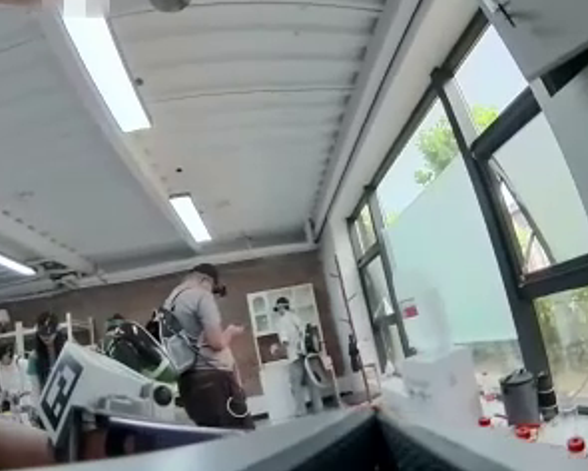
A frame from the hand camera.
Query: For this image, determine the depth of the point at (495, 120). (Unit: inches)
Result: 53.7
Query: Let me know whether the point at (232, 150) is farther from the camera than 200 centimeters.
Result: yes
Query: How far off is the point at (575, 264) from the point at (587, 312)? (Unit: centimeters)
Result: 30.9
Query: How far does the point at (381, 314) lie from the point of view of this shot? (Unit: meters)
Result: 3.728
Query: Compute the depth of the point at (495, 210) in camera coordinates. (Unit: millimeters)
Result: 1439
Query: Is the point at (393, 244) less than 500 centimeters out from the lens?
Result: yes
